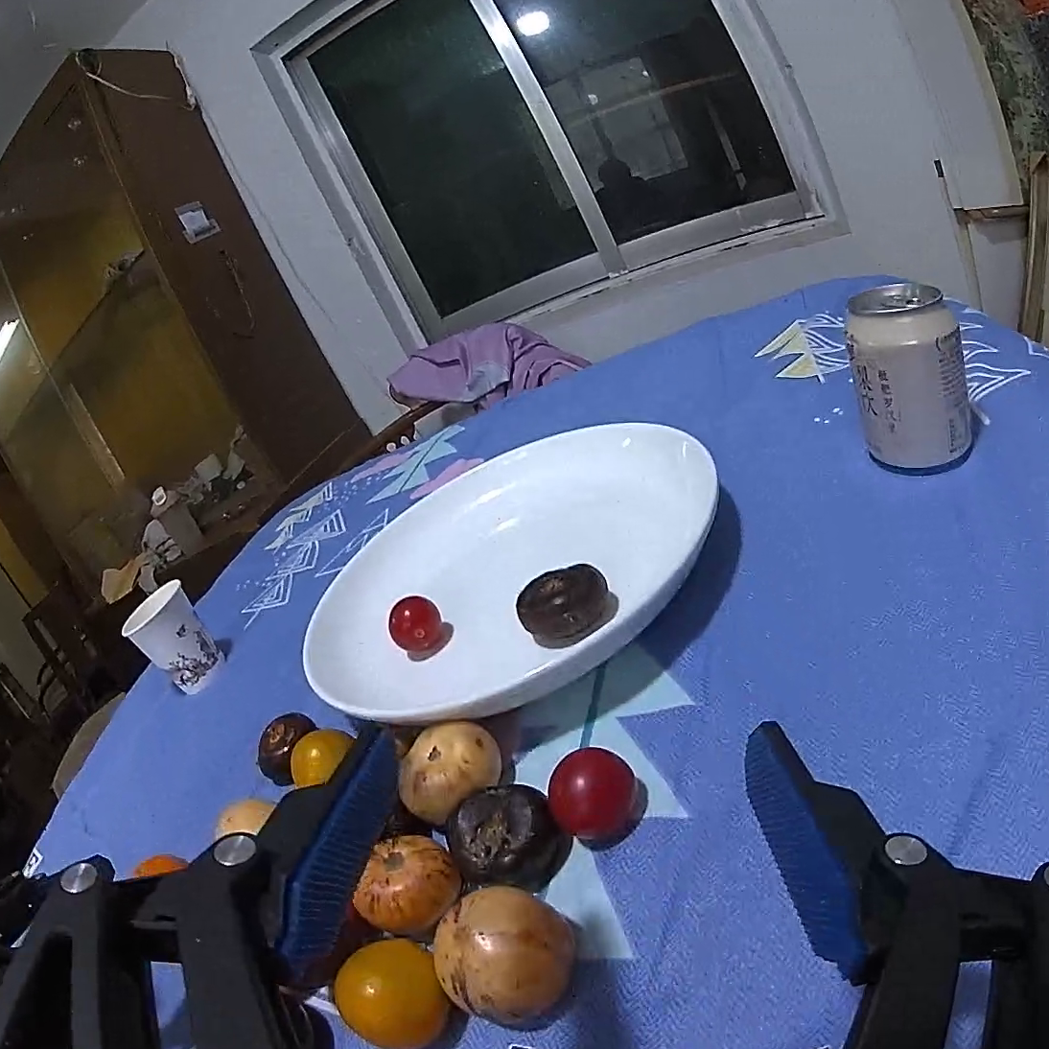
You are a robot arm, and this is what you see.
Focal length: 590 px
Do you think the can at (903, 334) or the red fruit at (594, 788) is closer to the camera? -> red fruit
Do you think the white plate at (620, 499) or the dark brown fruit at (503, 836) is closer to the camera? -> dark brown fruit
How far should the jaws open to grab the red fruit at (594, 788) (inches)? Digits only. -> 1.2
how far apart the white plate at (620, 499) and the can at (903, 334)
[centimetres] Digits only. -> 19.7
